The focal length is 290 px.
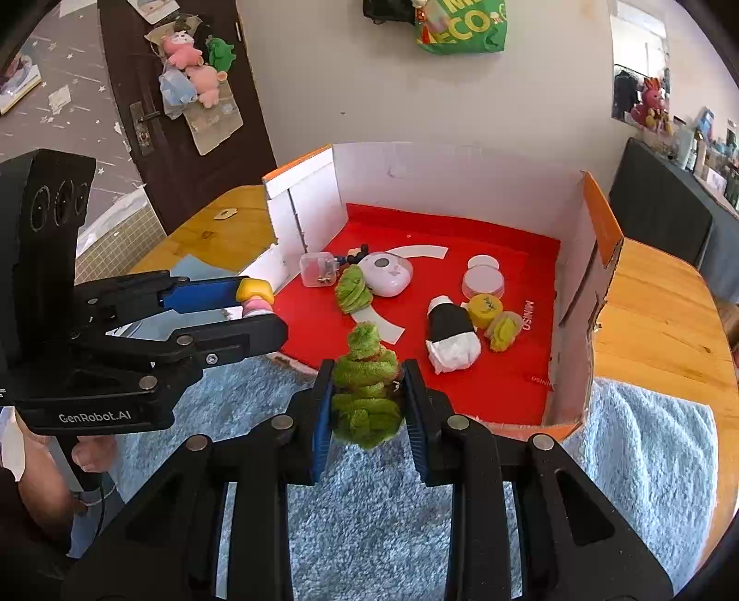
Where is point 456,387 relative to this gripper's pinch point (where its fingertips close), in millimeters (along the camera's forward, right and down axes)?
(51, 59, 26)

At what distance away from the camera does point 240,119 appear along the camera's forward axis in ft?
3.993

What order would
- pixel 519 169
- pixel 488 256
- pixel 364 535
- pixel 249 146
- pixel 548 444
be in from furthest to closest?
pixel 249 146
pixel 488 256
pixel 519 169
pixel 364 535
pixel 548 444

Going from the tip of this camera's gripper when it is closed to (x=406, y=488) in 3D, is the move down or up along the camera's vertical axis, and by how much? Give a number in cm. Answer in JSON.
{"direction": "down", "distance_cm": 8.0}

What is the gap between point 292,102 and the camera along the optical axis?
4.063 ft

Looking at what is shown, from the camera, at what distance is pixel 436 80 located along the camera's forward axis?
0.902m

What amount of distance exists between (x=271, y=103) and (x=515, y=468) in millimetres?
1760

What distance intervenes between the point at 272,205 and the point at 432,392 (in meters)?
0.227

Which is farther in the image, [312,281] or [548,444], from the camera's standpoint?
[312,281]

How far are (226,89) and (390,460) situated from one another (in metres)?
1.606

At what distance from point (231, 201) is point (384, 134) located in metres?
0.932

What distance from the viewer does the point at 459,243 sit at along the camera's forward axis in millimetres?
298

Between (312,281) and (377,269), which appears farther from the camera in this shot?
(312,281)

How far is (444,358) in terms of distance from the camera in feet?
0.586

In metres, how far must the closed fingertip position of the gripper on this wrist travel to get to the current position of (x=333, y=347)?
0.098

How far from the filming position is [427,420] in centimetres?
8.0

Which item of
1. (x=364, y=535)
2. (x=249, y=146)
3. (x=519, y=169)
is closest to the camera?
(x=364, y=535)

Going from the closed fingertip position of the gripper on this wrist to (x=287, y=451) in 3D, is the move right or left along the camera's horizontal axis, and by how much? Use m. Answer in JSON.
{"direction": "left", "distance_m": 0.024}

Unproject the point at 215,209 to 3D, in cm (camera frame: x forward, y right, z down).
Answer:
(52.7, -32.2, -18.1)

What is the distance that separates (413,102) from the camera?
1.021 metres

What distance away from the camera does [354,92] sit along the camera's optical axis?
42.74 inches

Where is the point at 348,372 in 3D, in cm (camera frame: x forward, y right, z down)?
(10.2, -0.7, 2.8)

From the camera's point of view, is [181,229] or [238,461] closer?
[238,461]

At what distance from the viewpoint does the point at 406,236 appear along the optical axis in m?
0.323

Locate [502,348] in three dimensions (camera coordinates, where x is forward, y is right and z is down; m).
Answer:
(0.188, 0.098, 0.039)

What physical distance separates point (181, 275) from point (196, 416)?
242 mm

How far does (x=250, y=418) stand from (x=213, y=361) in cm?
11.2
